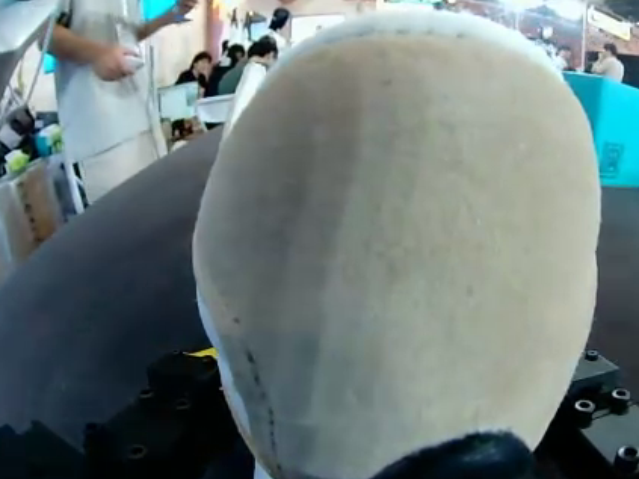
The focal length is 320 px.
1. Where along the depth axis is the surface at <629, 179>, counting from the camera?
Roughly 265 millimetres.
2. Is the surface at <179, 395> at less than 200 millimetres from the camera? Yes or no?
Yes.
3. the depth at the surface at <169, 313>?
Roughly 172 millimetres.
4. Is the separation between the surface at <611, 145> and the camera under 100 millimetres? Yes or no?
No.
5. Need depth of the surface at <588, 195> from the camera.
Roughly 38 millimetres.
